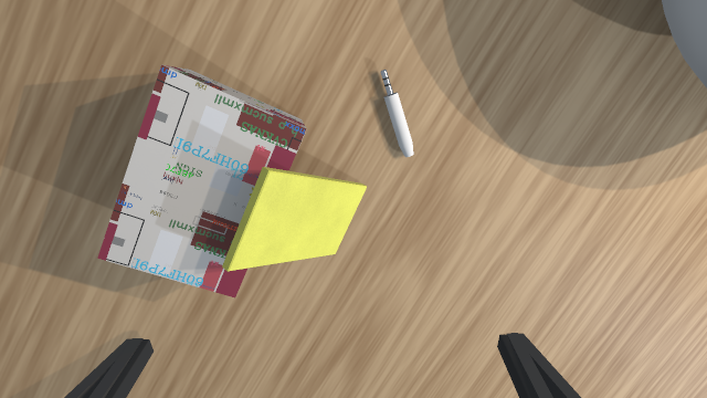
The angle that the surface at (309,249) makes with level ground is 46 degrees.
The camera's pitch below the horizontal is 70 degrees.
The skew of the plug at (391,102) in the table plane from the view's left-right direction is 70 degrees.
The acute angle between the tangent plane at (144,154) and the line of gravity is 90 degrees.
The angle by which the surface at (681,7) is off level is 67 degrees.
